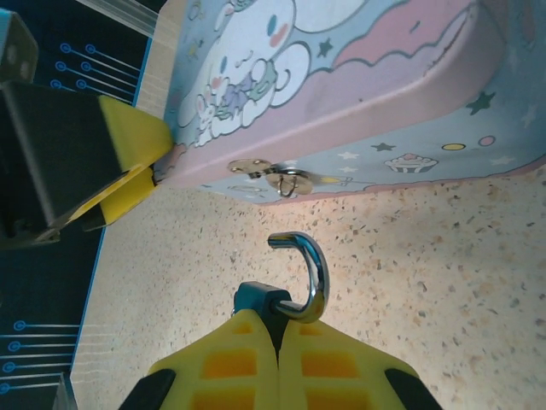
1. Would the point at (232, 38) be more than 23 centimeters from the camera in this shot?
nope
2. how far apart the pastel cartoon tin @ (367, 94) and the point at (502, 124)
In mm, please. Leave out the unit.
40
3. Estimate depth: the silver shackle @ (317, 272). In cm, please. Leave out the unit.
8.2
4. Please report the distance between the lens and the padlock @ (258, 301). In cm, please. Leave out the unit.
9.3
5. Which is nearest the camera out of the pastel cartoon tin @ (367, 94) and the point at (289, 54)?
pastel cartoon tin @ (367, 94)
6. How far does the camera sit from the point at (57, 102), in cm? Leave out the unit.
13.6
